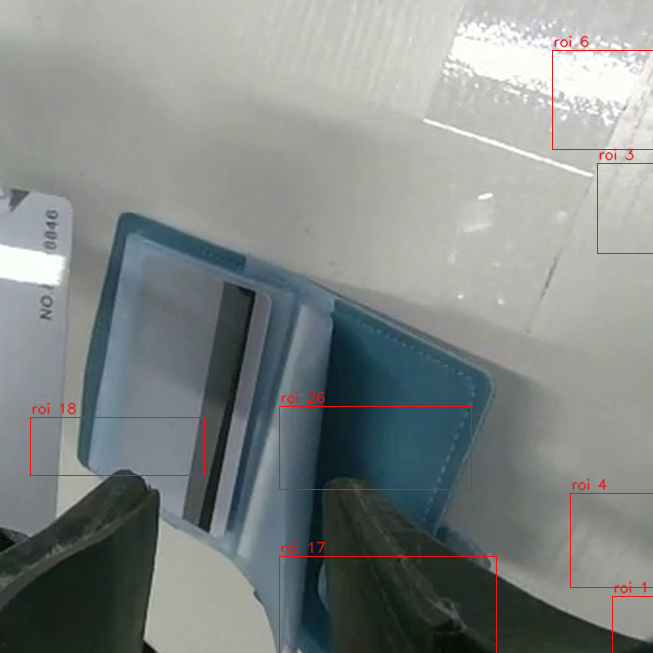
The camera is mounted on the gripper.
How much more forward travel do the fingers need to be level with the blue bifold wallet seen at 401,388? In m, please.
0.058 m
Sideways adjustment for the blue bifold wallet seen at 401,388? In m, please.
right by 0.044 m
